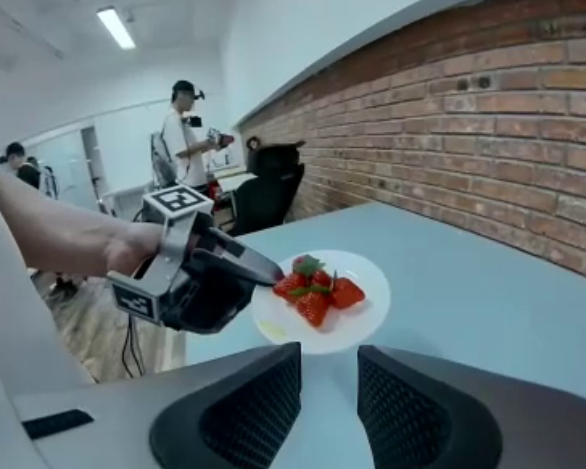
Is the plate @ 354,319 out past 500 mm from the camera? No.
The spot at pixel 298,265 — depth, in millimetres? Roughly 276 mm.
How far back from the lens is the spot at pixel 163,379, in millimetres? Roughly 74 mm.
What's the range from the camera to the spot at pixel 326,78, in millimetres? Roughly 1153 mm.
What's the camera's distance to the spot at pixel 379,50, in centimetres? Roughly 75.1 cm.
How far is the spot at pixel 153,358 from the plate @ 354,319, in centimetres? Roughly 155.5 cm.
